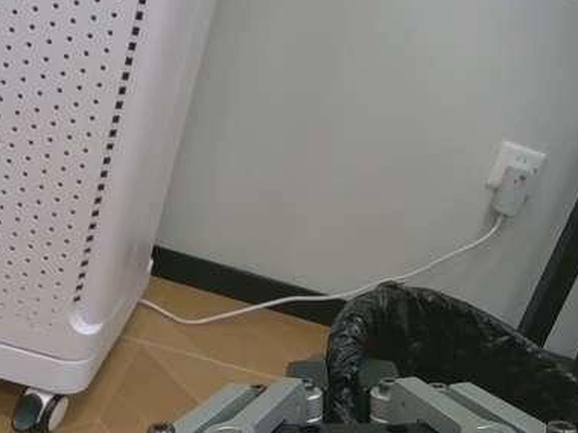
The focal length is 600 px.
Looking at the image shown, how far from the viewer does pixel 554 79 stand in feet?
3.366

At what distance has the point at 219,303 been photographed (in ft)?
3.662

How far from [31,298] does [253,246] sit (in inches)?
21.23

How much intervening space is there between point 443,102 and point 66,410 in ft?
2.496

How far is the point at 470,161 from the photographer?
1.070 metres

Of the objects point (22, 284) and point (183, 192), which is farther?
point (183, 192)

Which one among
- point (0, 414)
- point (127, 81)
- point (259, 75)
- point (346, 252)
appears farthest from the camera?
point (346, 252)

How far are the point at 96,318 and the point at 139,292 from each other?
243 mm

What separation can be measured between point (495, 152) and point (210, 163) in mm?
509

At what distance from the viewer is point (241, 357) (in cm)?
96.4

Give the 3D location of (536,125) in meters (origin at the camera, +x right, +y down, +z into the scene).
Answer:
(0.437, -0.161, 1.049)

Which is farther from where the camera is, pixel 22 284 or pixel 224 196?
pixel 224 196

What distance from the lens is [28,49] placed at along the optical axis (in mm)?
559

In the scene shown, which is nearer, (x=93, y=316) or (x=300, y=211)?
(x=93, y=316)

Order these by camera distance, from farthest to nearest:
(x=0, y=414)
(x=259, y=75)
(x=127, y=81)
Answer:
(x=259, y=75)
(x=0, y=414)
(x=127, y=81)

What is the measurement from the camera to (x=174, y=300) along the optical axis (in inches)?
42.23

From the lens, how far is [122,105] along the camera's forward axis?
1.906ft

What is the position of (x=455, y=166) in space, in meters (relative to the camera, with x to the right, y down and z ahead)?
(0.300, -0.090, 1.074)

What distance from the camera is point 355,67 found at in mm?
1031

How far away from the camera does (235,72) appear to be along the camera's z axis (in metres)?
1.038

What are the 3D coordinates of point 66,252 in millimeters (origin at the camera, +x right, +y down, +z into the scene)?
(-225, 37, 613)

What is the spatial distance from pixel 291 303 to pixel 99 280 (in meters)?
0.560

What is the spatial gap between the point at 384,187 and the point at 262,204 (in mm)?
224
